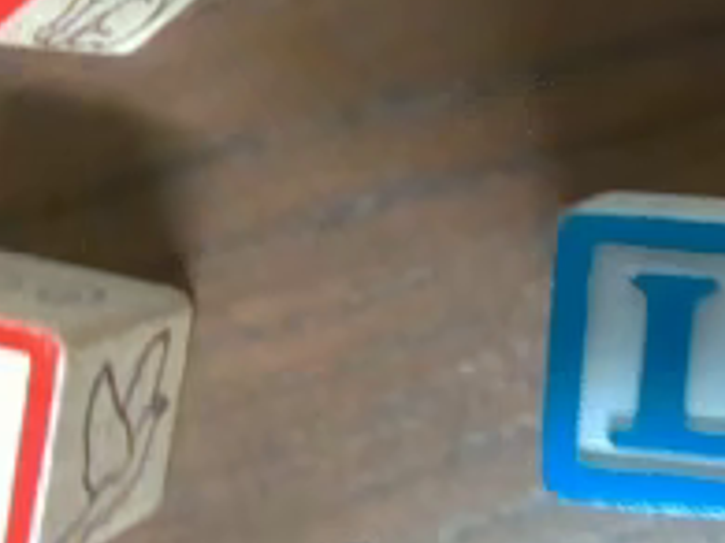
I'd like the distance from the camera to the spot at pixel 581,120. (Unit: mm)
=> Roughly 151 mm.
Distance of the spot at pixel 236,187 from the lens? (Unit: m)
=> The depth is 0.166 m.
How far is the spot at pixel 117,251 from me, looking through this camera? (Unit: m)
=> Roughly 0.173 m from the viewpoint.
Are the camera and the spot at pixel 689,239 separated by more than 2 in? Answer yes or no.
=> yes
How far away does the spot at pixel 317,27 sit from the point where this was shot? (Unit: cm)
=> 16.1 cm from the camera.
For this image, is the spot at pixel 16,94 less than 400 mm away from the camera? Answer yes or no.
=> yes
